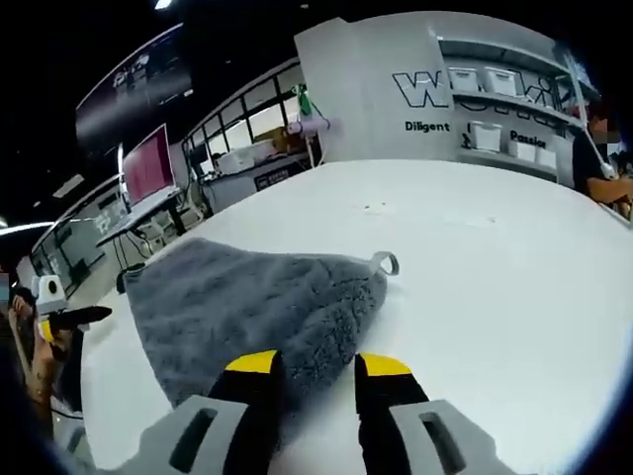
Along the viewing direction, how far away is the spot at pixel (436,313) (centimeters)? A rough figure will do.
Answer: 16 centimeters
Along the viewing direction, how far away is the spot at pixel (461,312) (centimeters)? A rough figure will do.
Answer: 15 centimeters
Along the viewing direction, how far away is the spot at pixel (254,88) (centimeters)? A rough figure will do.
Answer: 298 centimeters
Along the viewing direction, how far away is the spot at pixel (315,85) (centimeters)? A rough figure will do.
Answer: 208 centimeters
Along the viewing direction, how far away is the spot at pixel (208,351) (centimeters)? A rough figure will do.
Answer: 13 centimeters
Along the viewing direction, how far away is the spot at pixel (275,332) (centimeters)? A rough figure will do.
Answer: 14 centimeters
